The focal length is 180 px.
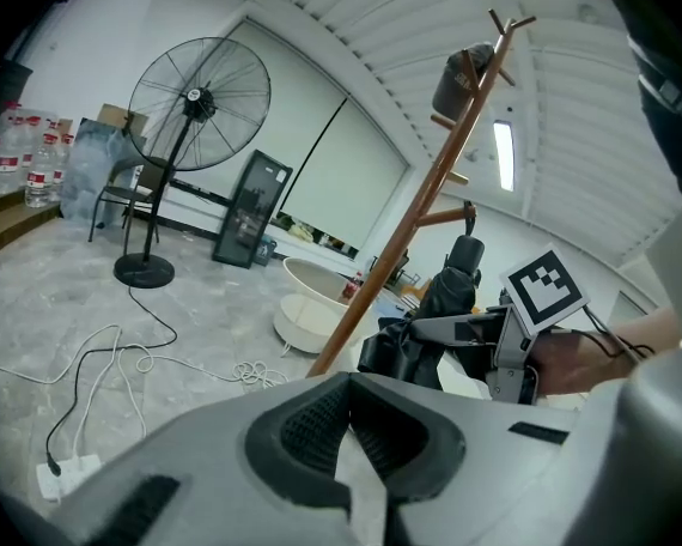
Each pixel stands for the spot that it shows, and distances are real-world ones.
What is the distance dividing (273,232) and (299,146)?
1222mm

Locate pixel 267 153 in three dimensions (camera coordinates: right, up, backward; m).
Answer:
(-0.927, 1.506, -1.985)

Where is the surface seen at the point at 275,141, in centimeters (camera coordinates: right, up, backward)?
(-82.7, 166.2, -196.1)

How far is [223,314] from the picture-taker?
98.7cm

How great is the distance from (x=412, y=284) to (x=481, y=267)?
139.9 centimetres

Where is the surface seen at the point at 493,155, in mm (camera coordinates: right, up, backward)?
(2199, 1781, -1897)

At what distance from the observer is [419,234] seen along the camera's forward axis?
3.797 meters

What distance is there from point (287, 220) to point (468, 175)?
336.6cm

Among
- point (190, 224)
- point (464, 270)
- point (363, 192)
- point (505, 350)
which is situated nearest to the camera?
point (505, 350)

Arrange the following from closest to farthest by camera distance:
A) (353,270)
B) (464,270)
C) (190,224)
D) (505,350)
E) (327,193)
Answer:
(505,350)
(464,270)
(190,224)
(327,193)
(353,270)

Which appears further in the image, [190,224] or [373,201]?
[373,201]

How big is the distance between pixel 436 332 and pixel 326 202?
283.8cm

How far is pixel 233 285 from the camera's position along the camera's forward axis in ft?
4.375

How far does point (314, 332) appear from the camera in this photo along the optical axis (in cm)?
97.0

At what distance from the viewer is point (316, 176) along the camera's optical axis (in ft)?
8.102

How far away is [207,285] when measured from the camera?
1.141 metres

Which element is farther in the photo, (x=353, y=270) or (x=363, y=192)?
(x=353, y=270)

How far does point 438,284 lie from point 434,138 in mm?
3471

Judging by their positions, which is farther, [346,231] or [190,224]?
[346,231]

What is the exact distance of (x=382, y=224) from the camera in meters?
3.384

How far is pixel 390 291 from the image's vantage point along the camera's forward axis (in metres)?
3.246

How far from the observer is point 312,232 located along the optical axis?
2.964 meters

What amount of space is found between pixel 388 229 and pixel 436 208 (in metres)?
1.327
